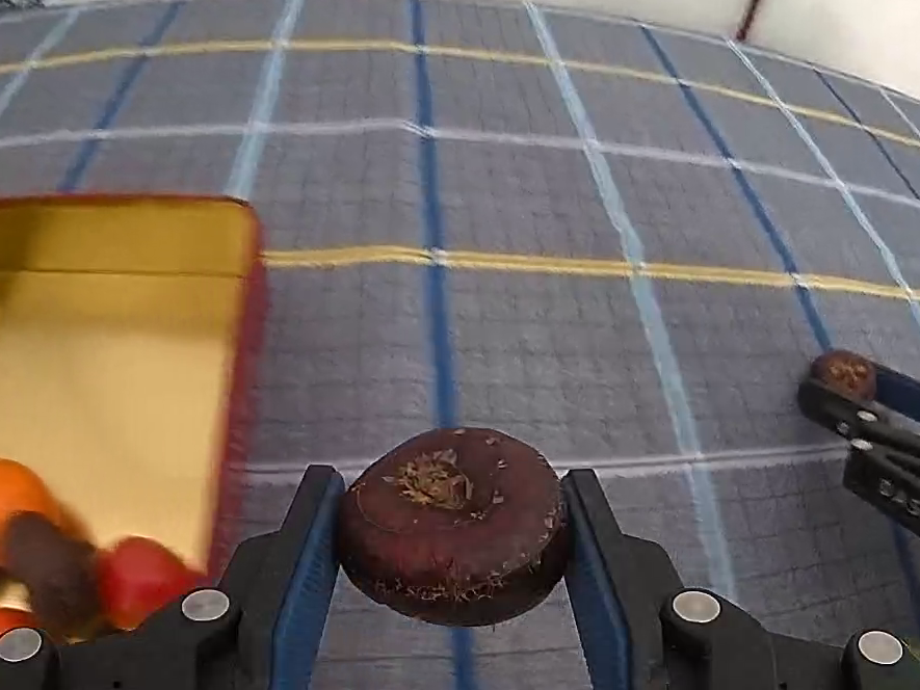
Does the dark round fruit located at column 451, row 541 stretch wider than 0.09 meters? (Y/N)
N
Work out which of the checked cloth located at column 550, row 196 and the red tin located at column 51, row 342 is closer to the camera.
red tin
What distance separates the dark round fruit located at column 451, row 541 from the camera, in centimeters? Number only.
9.6
